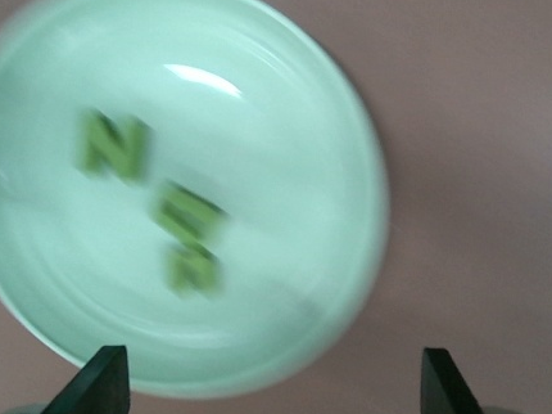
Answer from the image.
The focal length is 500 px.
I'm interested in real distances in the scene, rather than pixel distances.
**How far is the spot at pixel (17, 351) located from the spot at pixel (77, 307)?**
6cm

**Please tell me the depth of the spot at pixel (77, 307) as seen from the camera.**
27cm

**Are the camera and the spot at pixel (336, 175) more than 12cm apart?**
Yes

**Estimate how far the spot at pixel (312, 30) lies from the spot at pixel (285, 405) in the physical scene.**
20cm

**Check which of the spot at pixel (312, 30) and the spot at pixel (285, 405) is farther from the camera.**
The spot at pixel (285, 405)

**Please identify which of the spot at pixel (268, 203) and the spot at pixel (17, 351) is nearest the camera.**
The spot at pixel (268, 203)

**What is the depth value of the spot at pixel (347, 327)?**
27cm

